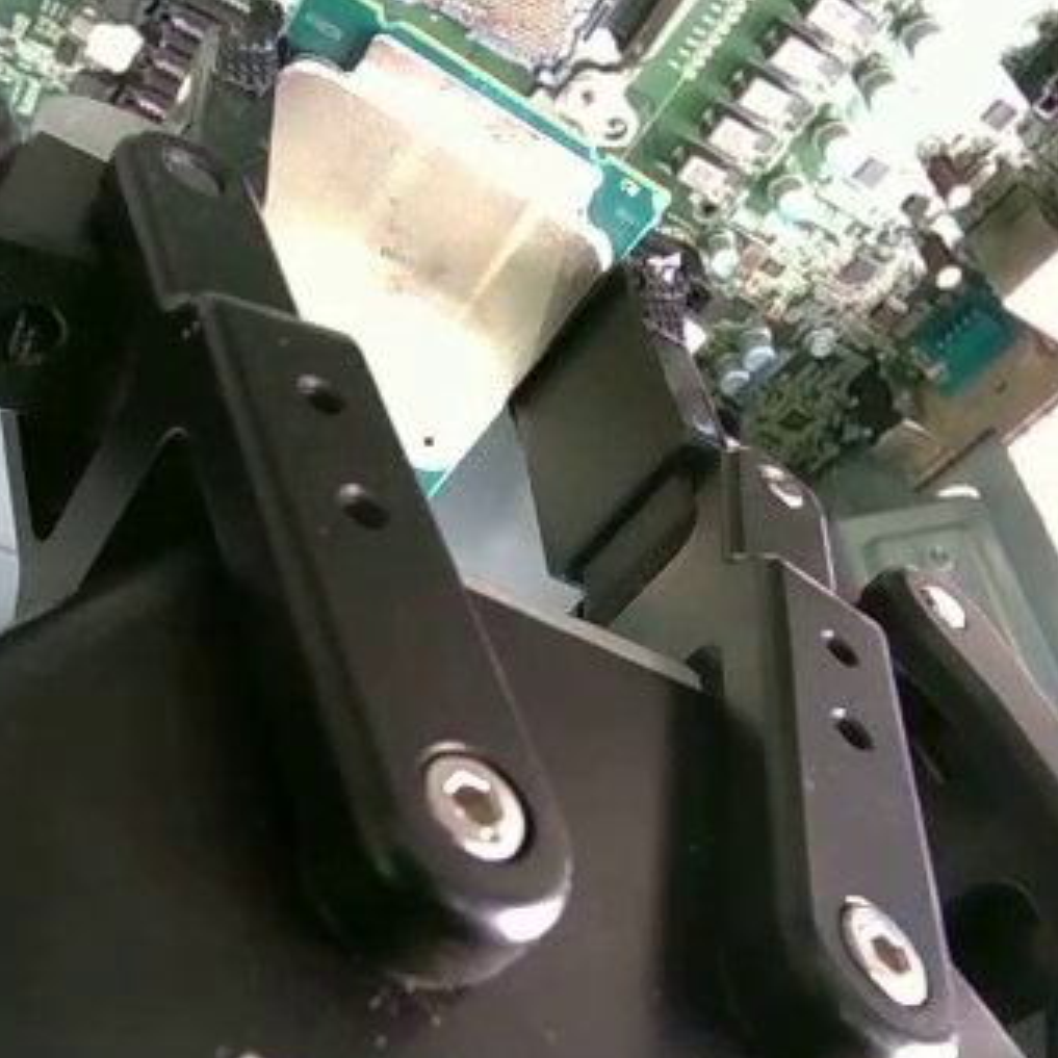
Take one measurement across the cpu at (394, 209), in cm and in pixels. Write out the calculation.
True size: about 4.4 cm
Endpoints: (276, 111), (547, 337)
Size in the image = sqrt((547 - 276)^2 + (337 - 111)^2) = 353 px
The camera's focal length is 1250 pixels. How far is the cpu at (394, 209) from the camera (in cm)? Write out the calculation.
Depth = focal length * true size / size in the image = 1250 * 4.4 / 353 = 15.6 cm
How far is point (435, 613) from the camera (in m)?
0.082
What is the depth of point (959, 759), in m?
0.123
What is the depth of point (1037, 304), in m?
0.275
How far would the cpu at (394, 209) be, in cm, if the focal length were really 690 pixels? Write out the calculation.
Depth = focal length * true size / size in the image = 690 * 4.4 / 353 = 8.6 cm
